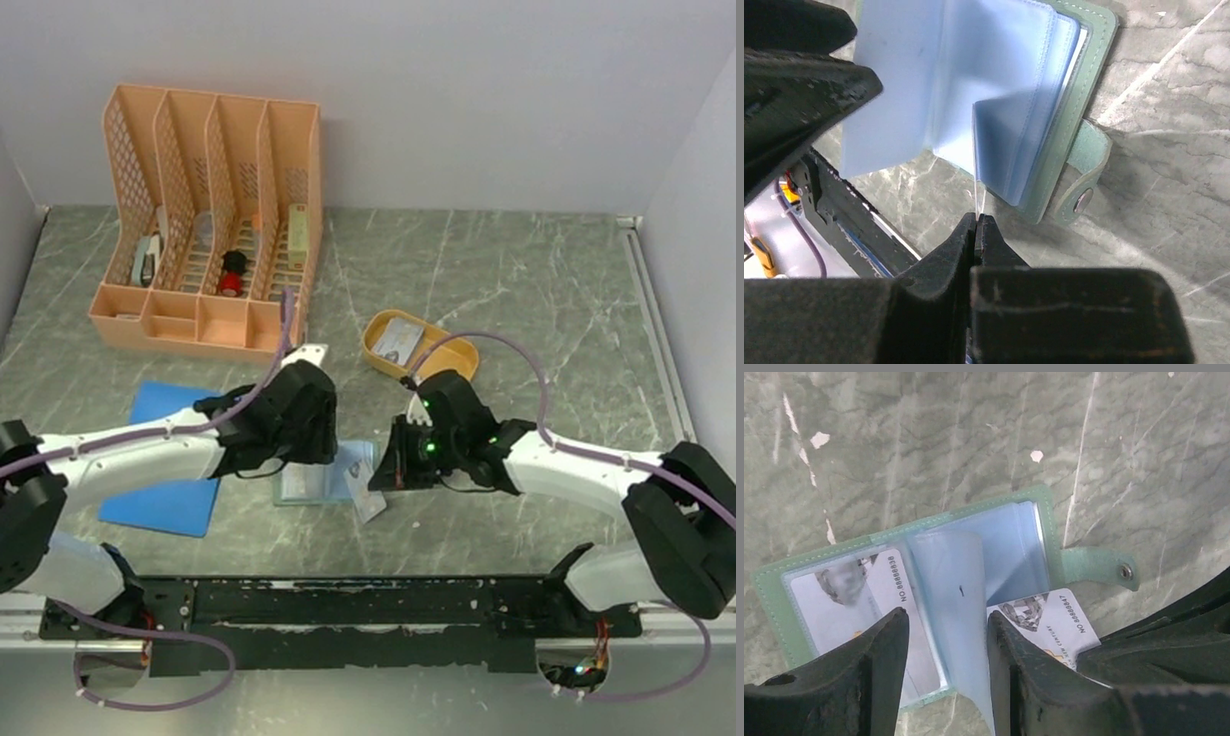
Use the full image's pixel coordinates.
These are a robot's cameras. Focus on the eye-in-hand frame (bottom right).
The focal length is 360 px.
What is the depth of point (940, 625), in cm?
19.7
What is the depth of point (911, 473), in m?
0.183
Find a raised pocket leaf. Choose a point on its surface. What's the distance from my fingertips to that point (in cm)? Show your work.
Where the fingertips would meet: at (947, 615), depth ≈ 14.9 cm
Raised pocket leaf: at (955, 571), depth ≈ 18.2 cm
Forward = object depth − fingertip depth = 18.2 − 14.9 = 3.3 cm
Right of the fingertips ≈ 0.3 cm
Down from the fingertips ≈ -1.8 cm
Total distance = √(forward² + right² + down²) = √(3.3² + 0.3² + (-1.8)²) = 3.8 cm
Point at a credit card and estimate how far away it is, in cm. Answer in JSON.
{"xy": [831, 600], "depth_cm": 18.5}
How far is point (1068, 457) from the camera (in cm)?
20.4
